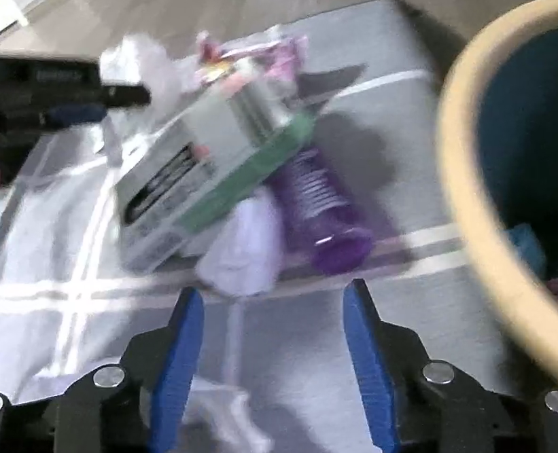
Of the pair the point at (431, 244) and the point at (90, 190), the one farther out is the point at (90, 190).
The photo places the purple bottle at (326, 206) at a depth of 18.8cm.
The distance from the camera to the point at (516, 388) is 14.2cm.
The direct distance between the purple bottle at (326, 206) and the point at (90, 190) works out to 22.0cm.
In the comparison between the point at (488, 407) and the point at (230, 167), the closer to the camera is the point at (488, 407).
